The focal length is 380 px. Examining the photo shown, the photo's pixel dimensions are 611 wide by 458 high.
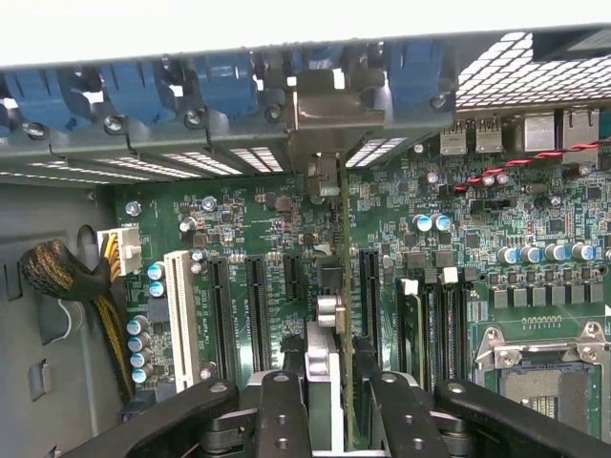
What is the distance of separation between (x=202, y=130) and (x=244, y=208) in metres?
0.111

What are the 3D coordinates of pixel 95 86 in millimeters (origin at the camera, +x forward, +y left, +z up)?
(90, 50, 36)

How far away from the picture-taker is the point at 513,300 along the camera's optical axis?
0.660 feet

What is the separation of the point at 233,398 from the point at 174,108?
0.076m

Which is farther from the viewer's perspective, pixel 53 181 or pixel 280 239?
pixel 280 239

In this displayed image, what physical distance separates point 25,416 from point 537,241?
250 mm

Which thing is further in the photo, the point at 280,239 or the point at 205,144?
the point at 280,239

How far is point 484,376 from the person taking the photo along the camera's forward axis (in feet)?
0.683

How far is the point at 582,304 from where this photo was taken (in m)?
0.206

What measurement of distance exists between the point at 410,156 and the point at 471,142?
0.031m

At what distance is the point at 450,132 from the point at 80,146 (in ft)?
0.522

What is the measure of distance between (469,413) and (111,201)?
0.645 ft

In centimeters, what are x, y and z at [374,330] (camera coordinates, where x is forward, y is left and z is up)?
(20.4, -3.8, -5.3)

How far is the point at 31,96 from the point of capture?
8.0 centimetres

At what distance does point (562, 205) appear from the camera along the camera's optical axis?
202mm

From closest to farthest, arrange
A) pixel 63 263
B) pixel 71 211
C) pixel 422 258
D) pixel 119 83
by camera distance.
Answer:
pixel 119 83 < pixel 63 263 < pixel 71 211 < pixel 422 258

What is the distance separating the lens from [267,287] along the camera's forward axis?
0.206 m

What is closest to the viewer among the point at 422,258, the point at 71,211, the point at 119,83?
the point at 119,83

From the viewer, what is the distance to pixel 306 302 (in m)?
0.207

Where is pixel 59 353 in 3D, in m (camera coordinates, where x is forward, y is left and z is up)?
(0.164, 0.108, -0.053)

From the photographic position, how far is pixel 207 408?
9.3 centimetres

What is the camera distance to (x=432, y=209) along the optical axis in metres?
0.203
